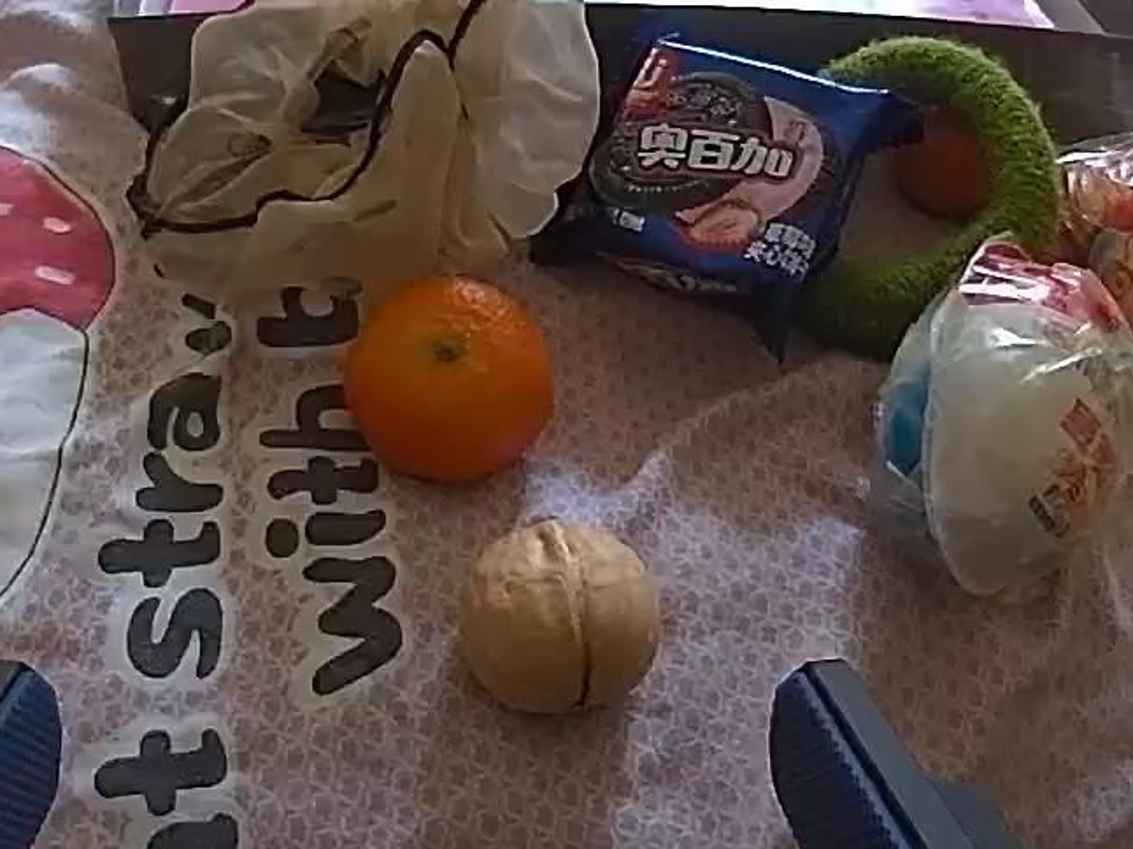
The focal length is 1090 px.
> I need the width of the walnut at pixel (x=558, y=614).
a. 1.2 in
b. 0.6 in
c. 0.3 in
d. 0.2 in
a
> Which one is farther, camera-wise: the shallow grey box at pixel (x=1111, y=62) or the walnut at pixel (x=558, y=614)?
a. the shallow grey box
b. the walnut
a
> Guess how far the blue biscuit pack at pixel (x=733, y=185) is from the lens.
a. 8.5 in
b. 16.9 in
a
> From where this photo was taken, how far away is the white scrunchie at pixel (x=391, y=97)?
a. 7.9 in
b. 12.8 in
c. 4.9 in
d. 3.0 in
a
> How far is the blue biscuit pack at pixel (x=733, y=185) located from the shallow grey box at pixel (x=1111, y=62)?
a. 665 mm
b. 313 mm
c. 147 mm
c
